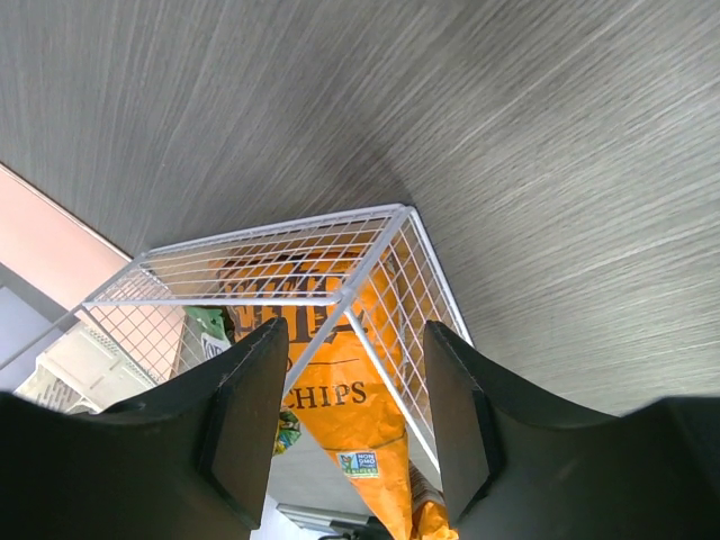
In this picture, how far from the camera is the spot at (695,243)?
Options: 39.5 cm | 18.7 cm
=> 18.7 cm
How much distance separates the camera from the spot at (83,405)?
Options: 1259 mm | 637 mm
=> 637 mm
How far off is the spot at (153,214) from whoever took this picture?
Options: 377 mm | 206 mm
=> 377 mm
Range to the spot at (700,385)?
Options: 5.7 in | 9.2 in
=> 9.2 in
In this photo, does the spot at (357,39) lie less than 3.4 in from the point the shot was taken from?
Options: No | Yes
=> No
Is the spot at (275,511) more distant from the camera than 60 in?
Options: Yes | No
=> No
